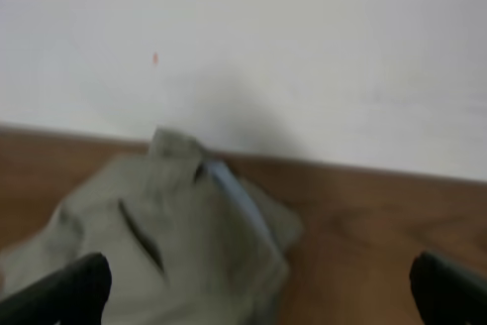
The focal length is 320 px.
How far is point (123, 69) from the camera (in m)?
0.420
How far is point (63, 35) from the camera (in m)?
0.389
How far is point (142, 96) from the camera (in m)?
0.454
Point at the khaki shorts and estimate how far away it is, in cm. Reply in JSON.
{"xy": [156, 244], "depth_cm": 36.6}
